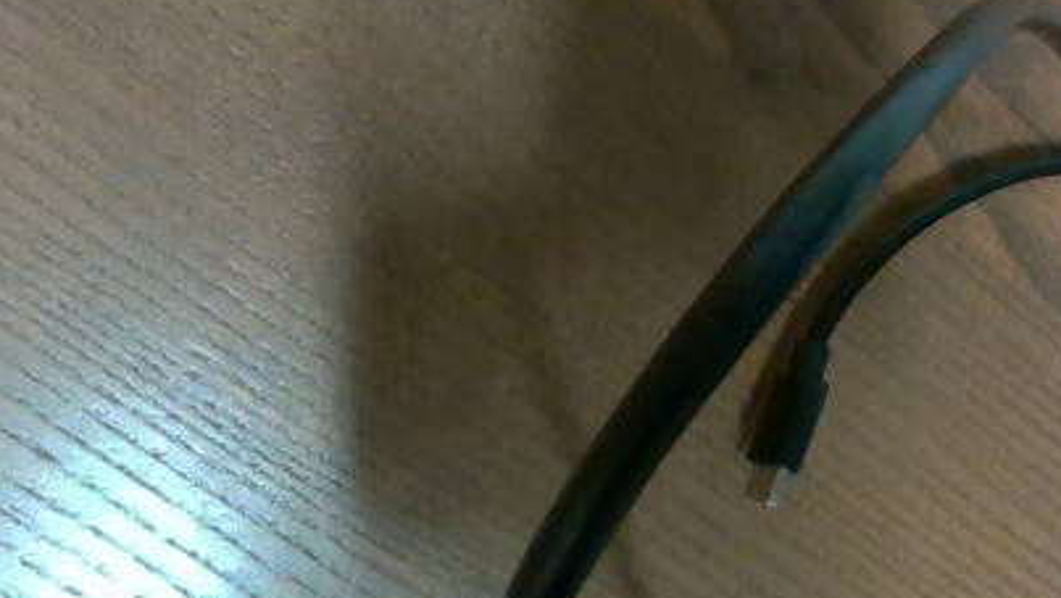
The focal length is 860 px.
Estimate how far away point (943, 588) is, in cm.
17.7
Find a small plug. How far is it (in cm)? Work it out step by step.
Position in the image: (796, 396)
Opposite edges: (761, 500), (814, 343)
Apparent span = √((814 − 761)² + (500 − 343)²) = 166 px
Real span ≈ 3.3 cm
Depth = focal length × real span ÷ apparent span = 860 × 3.3 ÷ 166 = 17.1 cm
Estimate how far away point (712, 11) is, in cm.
15.7
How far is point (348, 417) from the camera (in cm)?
15.8
